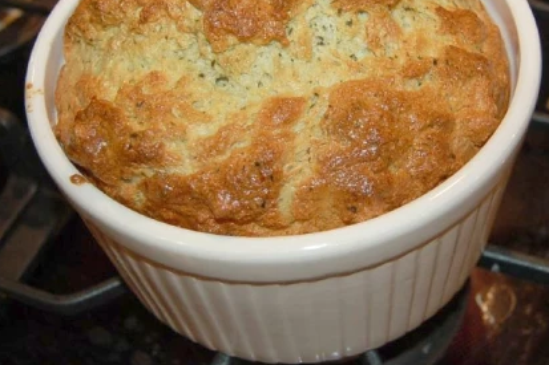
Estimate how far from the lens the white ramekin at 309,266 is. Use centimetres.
41.8 cm

